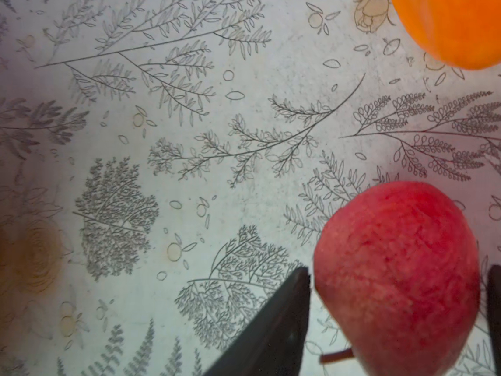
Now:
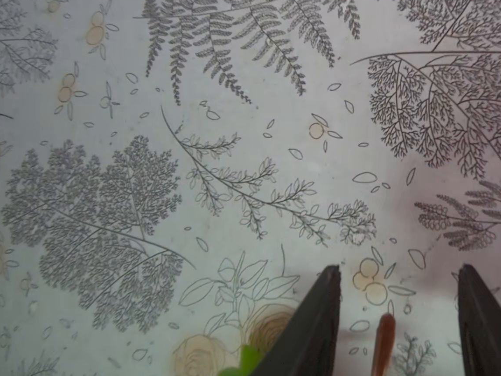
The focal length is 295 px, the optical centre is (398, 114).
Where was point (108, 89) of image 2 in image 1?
out of view
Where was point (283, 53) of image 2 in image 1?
out of view
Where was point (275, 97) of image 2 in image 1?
out of view
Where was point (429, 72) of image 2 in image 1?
out of view
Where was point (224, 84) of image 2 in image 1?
out of view
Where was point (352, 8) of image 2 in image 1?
out of view
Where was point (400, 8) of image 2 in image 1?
out of view
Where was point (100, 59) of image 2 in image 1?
out of view
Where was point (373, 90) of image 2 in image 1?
out of view
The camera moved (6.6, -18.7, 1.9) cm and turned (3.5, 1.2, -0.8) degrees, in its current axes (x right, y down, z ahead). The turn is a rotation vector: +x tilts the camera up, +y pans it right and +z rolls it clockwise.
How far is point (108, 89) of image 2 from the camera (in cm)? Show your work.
Match in image 1: out of view, so can't triangulate
Estimated depth ≈ 17.0 cm
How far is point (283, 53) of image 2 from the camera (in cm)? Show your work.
Match in image 1: out of view, so can't triangulate
Estimated depth ≈ 15.2 cm
